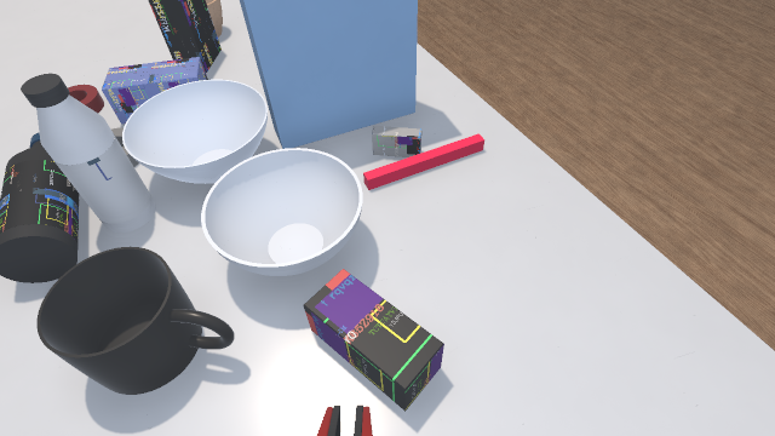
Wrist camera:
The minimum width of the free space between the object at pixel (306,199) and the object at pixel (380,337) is 1.5 cm.
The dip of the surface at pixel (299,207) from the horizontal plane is 47 degrees.
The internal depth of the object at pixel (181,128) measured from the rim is 6.6 cm.
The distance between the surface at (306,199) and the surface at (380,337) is 18.6 cm.
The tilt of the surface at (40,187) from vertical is 61 degrees.
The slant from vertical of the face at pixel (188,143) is 43 degrees.
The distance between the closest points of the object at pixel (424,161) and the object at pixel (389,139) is 0.7 cm.
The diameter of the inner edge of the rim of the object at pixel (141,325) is 8.9 cm.
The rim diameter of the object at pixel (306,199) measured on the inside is 13.7 cm.
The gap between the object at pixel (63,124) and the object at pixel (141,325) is 9.4 cm.
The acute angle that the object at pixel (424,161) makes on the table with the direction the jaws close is 24 degrees.
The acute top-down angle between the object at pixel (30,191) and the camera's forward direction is 21 degrees.
